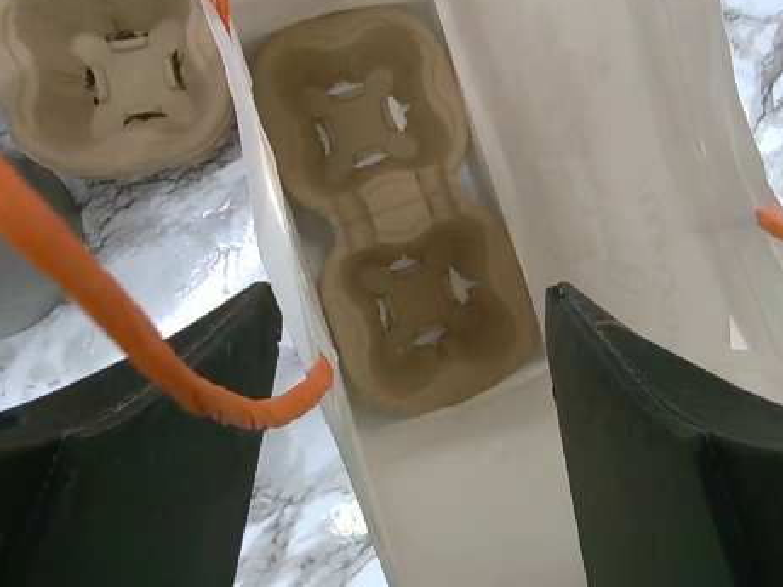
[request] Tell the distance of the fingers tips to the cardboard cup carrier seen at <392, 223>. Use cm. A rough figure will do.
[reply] 20
